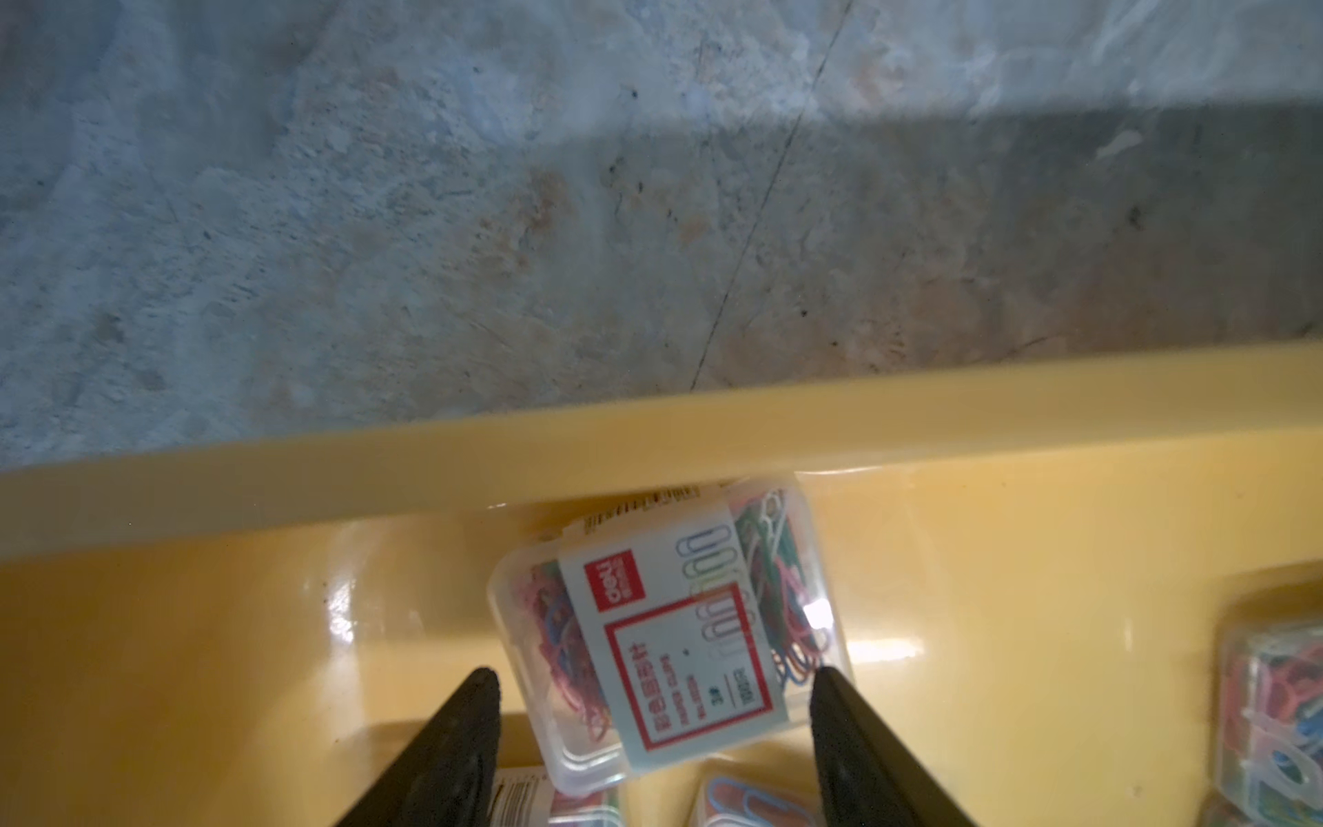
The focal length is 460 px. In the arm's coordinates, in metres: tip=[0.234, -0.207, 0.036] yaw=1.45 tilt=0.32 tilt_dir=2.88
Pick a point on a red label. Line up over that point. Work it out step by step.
Red label: at (613, 573)
Spot straight below the gripper: (653, 679)
Error right in the image ≈ -0.008 m
Error up in the image ≈ 0.022 m
Image right, in the arm's axes = (cos(yaw), sin(yaw)) = (cos(1.45), sin(1.45)) = (0.121, 0.993)
Image up, in the arm's axes = (-sin(yaw), cos(yaw)) = (-0.993, 0.121)
Move = error right · image right + error up · image up = -0.008 · (0.121, 0.993) + 0.022 · (-0.993, 0.121) = (-0.023, -0.005) m
New position = tip + move = (0.234, -0.207) + (-0.023, -0.005) = (0.211, -0.212) m
Distance to move = √((-0.023)² + (-0.005)²) = 0.024 m
Lined up before the move (within 0.02 m)? 0.024 ≥ 0.02, so no
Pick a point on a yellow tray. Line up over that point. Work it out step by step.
Yellow tray: at (1054, 515)
Spot straight below the gripper: (653, 679)
Error right in the image ≈ 0.105 m
Error up in the image ≈ 0.024 m
Image right, in the arm's axes = (cos(yaw), sin(yaw)) = (cos(1.45), sin(1.45)) = (0.121, 0.993)
Image up, in the arm's axes = (-sin(yaw), cos(yaw)) = (-0.993, 0.121)
Move = error right · image right + error up · image up = 0.105 · (0.121, 0.993) + 0.024 · (-0.993, 0.121) = (-0.011, 0.107) m
New position = tip + move = (0.234, -0.207) + (-0.011, 0.107) = (0.223, -0.100) m
Distance to move = √((-0.011)² + 0.107²) = 0.108 m
Lined up before the move (within 0.02 m)? 0.108 ≥ 0.02, so no
